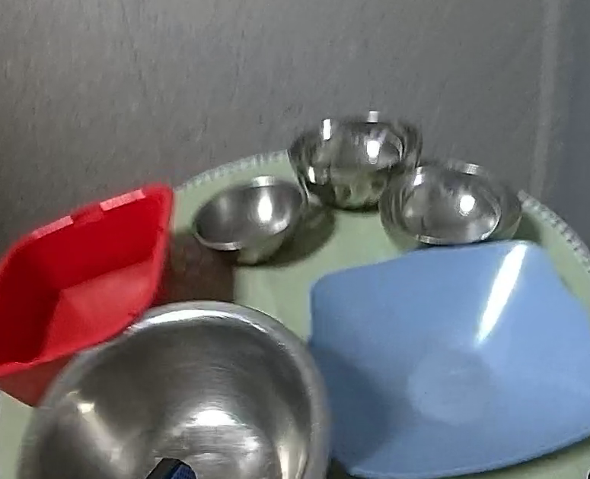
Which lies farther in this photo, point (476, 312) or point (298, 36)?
point (298, 36)

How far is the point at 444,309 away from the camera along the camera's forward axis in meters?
0.317

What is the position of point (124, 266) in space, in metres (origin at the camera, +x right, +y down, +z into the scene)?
(-0.196, 0.024, 0.513)

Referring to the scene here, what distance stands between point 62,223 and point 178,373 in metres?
0.273

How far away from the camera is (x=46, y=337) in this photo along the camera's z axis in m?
0.461

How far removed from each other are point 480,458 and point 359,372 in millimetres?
102

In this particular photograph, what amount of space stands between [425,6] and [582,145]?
654mm

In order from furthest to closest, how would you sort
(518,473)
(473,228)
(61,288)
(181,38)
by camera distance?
(181,38), (61,288), (473,228), (518,473)

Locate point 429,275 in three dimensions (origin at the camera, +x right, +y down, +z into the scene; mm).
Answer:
(96, 25, 326)

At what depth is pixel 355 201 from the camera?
0.479m

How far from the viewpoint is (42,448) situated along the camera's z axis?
0.839 feet

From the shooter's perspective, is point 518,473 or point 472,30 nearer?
point 518,473

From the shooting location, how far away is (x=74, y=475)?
0.860 feet

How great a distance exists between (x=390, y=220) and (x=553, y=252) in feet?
0.514

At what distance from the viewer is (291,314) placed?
389mm

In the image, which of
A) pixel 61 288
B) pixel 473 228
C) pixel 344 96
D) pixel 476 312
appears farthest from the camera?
pixel 344 96

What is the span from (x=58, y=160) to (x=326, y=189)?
1.077 meters

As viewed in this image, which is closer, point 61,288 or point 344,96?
point 61,288

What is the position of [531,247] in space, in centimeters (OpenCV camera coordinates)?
(16.2, 0.1, 29.6)

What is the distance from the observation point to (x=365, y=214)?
1.611 feet

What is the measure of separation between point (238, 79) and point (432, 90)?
0.555 meters

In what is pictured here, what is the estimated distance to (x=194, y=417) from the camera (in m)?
0.316

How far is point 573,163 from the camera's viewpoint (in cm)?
133.2
